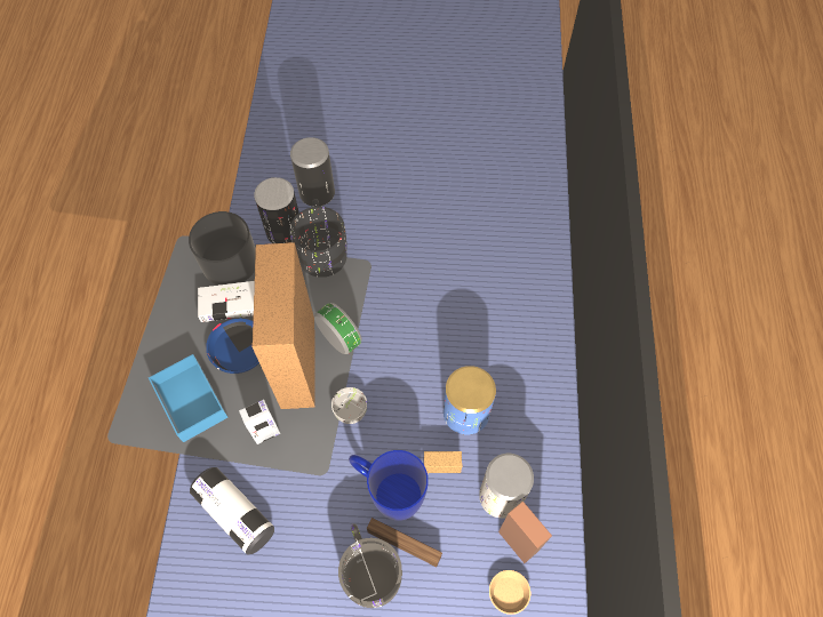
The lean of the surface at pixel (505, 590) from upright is 90 deg.
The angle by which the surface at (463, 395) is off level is 0 deg.
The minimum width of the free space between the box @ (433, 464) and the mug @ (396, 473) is 0.5 inches.
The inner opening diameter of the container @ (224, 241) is 3.7 inches.
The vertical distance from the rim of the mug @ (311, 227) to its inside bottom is 3.2 inches.
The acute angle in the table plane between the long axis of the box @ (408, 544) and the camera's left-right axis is 26 deg.
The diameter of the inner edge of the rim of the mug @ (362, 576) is 3.0 inches.
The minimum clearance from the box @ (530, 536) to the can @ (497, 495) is 0.2 inches.
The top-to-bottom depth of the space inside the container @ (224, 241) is 2.9 inches.
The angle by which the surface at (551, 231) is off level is 0 deg.
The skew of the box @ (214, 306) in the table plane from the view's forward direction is 82 deg.
